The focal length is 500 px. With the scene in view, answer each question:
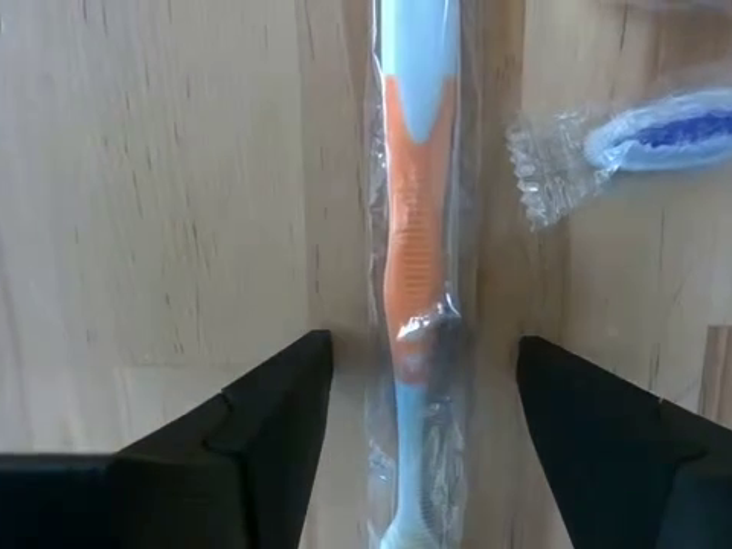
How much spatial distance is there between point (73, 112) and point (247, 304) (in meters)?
0.052

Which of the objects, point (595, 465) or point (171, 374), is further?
point (171, 374)

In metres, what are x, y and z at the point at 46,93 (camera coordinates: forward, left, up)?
(0.101, 0.064, 0.036)

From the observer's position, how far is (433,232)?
10.1 cm

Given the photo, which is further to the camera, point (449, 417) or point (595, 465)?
point (449, 417)

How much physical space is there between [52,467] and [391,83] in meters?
0.081

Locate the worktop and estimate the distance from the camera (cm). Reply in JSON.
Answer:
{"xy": [92, 182], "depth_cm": 10.4}

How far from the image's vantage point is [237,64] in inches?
3.86

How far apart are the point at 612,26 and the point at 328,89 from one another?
0.185 ft

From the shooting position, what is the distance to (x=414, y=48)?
0.091 meters

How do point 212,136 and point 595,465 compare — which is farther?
point 212,136

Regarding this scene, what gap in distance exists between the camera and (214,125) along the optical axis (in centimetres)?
10.1

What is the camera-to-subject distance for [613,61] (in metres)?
0.095

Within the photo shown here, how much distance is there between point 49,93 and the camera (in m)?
0.101

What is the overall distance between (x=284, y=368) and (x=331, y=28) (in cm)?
6.5

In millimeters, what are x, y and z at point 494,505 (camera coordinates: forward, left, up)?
(115, -30, -55)

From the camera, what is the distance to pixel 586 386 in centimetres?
7.7

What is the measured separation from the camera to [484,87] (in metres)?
0.097
